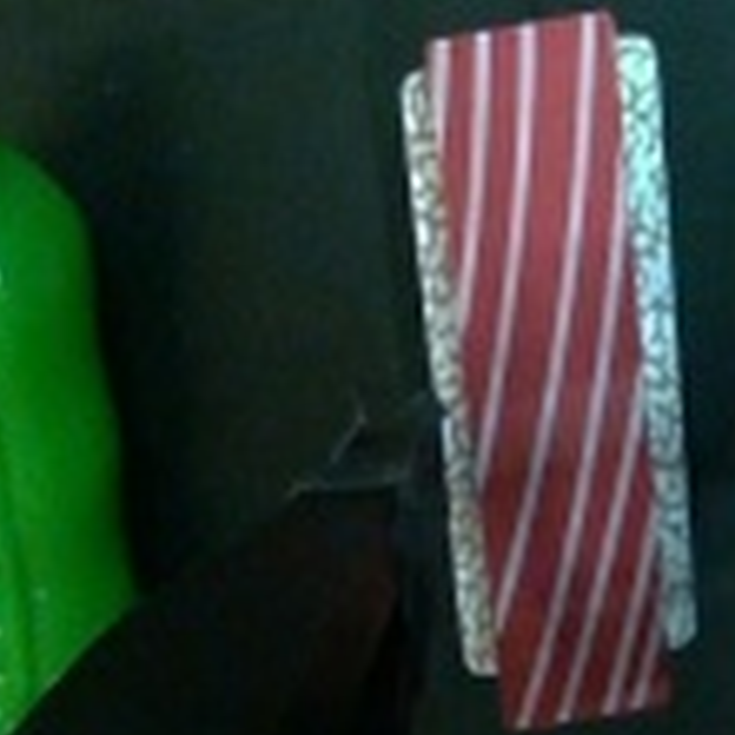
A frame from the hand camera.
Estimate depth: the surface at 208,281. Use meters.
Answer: Looks like 0.172m.
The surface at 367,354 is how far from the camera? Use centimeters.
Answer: The depth is 17.0cm.
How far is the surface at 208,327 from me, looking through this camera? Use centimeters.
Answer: About 17.3cm.
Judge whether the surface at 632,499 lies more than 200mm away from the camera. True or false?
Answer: False.
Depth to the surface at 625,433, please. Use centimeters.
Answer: About 13.2cm.
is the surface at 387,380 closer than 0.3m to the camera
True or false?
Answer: True.
